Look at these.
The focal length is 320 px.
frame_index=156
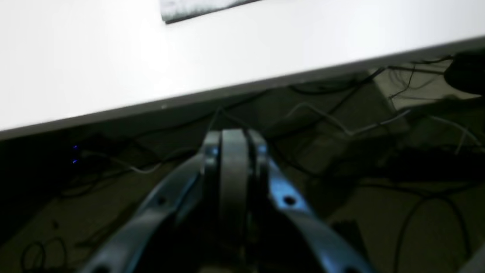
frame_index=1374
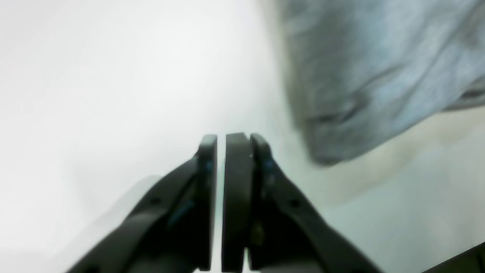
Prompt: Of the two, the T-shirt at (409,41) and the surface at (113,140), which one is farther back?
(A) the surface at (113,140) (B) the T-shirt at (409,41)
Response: B

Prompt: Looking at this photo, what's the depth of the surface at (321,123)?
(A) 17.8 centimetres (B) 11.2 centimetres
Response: A

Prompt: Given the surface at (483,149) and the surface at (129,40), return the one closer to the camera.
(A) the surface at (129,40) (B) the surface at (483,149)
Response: A

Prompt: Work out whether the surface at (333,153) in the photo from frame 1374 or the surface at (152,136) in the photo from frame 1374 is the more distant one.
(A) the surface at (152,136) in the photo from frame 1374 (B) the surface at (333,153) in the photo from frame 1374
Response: B

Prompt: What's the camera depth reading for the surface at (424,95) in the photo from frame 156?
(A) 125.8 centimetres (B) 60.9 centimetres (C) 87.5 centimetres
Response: C

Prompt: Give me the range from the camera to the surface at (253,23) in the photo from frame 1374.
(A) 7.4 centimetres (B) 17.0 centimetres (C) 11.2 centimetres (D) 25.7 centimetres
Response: B

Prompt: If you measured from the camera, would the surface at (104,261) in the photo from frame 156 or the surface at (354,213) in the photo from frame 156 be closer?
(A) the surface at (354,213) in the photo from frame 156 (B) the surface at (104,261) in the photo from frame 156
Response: B

